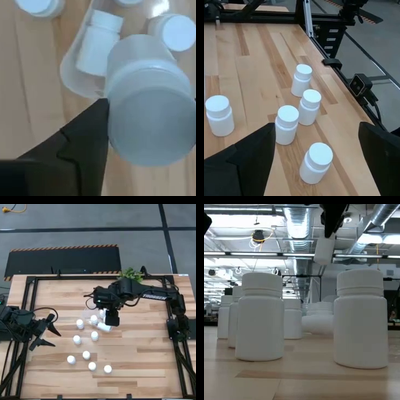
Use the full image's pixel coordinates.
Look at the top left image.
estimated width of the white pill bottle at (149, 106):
3.1 centimeters
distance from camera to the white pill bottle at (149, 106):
9.4 centimeters
